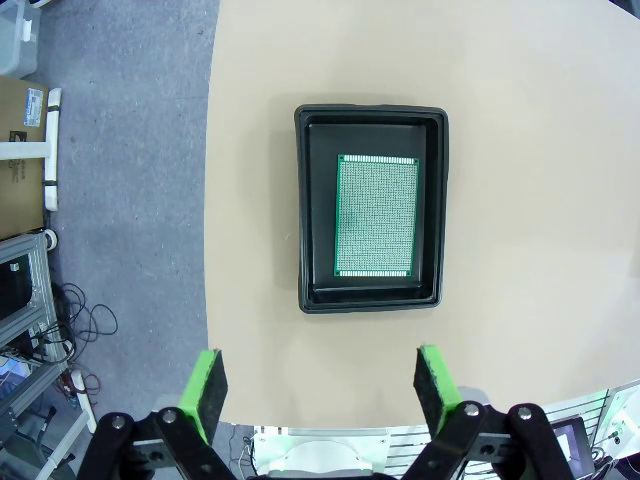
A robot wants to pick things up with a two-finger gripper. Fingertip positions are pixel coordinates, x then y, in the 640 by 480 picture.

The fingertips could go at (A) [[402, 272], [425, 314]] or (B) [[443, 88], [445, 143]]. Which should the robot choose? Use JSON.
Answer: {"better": "A", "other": "finger_hits_object"}

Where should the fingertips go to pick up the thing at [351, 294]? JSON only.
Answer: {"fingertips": [[280, 212], [329, 209]]}

